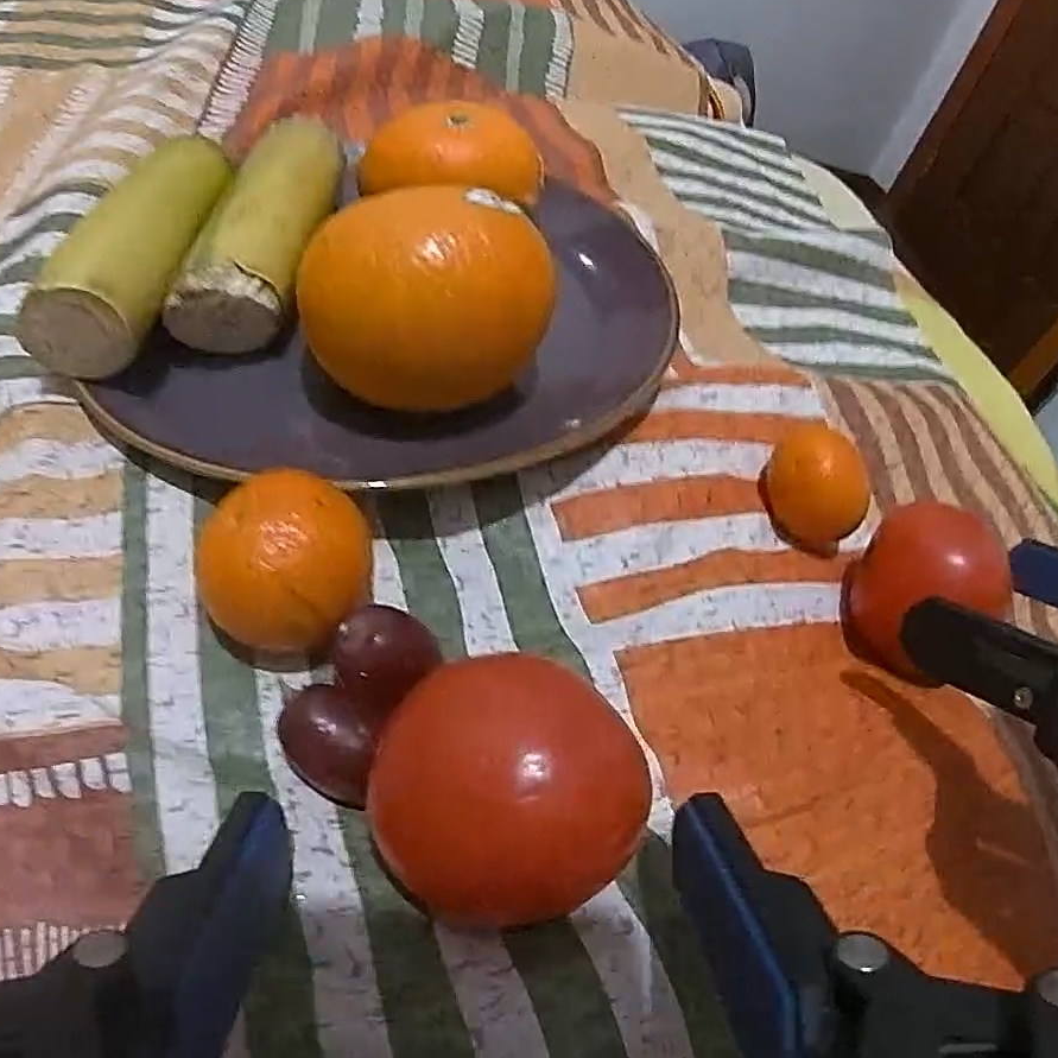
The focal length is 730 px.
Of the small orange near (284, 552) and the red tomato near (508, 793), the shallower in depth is the red tomato.
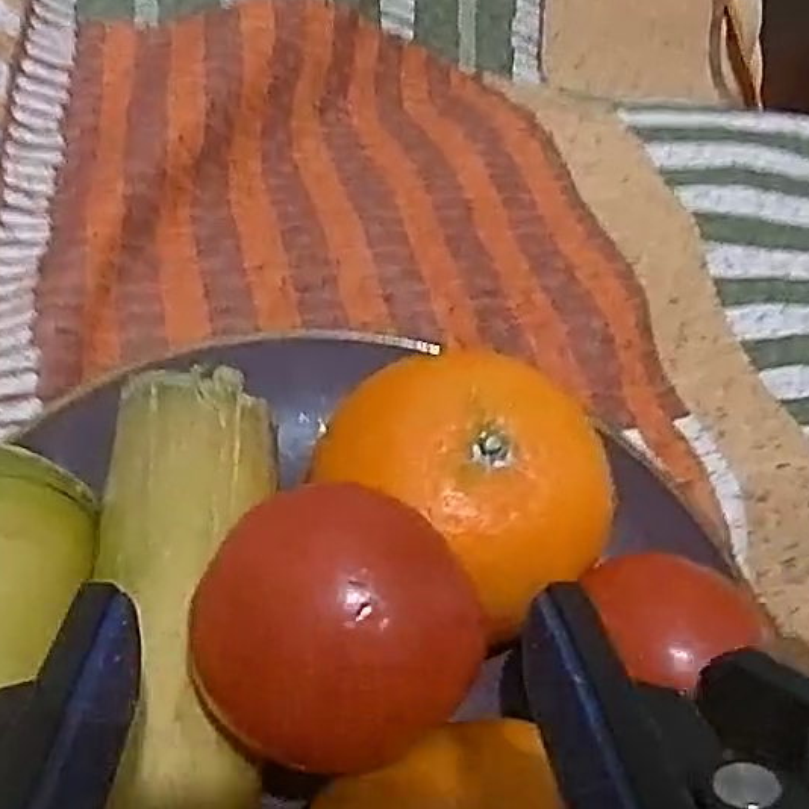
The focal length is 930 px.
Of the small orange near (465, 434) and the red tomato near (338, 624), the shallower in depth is the red tomato.
